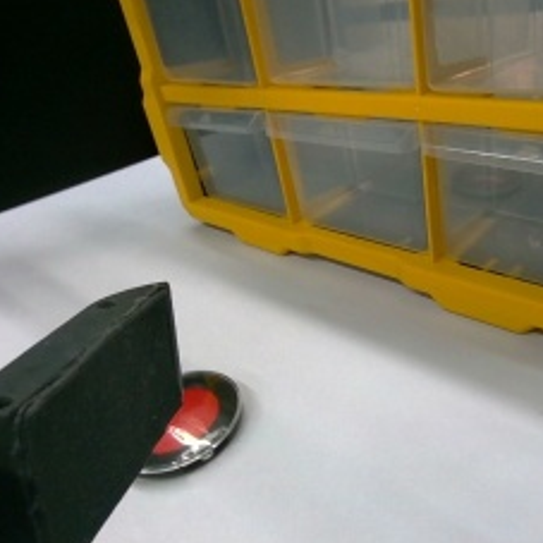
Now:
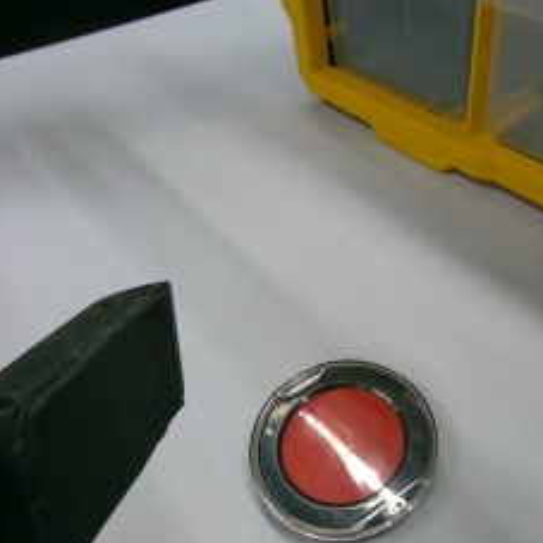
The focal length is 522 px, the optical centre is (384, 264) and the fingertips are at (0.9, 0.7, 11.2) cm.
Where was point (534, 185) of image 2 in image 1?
[336, 249]
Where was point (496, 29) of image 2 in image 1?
[289, 152]
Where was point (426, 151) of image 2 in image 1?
[268, 242]
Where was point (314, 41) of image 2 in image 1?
[189, 182]
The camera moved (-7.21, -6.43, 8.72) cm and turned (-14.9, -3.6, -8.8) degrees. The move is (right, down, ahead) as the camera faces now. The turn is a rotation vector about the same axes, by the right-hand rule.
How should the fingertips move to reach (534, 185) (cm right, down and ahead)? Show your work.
Match in image 1: (336, 249)
Lens distortion: small
Corrected for the turn = (336, 249) rotated by (14.9, 3.6, 8.8) degrees = (381, 105)
Parallax in x = 381 − 534 = -153 px
Pixels from centre = 381 − 384 = -3 px
Depth = (focal length × move right − pixels from centre × move ahead) ÷ parallax = (522 × (-7.21) − (-3) × 8.72) ÷ (-153) = (-3763.62 − (-26.16)) ÷ (-153) = -3737.46 ÷ (-153) = 24.4 cm
Right of the camera = (x − centre x) × depth ÷ focal length = (534 − 384) × 24.4 ÷ 522 = 7.0 cm
Down from the camera = (y − centre y) × depth ÷ focal length = (185 − 264) × 24.4 ÷ 522 = -3.7 cm
Offset = (right, down, depth) − fingertips = (7.0, -3.7, 24.4) − (0.9, 0.7, 11.2) = (6.1, -4.4, 13.2) cm
If I closed now, would that point be between the fingertips? no
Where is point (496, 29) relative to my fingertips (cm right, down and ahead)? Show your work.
Match in image 1: (289, 152)
Lens distortion: small
Corrected for the turn = (289, 152) rotated by (14.9, 3.6, 8.8) degrees = (346, -12)
Parallax in x = 346 − 496 = -150 px
Pixels from centre = 346 − 384 = -38 px
Depth = (focal length × move right − pixels from centre × move ahead) ÷ parallax = (522 × (-7.21) − (-38) × 8.72) ÷ (-150) = (-3763.62 − (-331.36)) ÷ (-150) = -3432.26 ÷ (-150) = 22.9 cm
Right of the camera = (x − centre x) × depth ÷ focal length = (496 − 384) × 22.9 ÷ 522 = 4.9 cm
Down from the camera = (y − centre y) × depth ÷ focal length = (29 − 264) × 22.9 ÷ 522 = -10.3 cm
Offset = (right, down, depth) − fingertips = (4.9, -10.3, 22.9) − (0.9, 0.7, 11.2) = (4.0, -11.0, 11.7) cm
If I closed now, would that point be between the fingertips? no
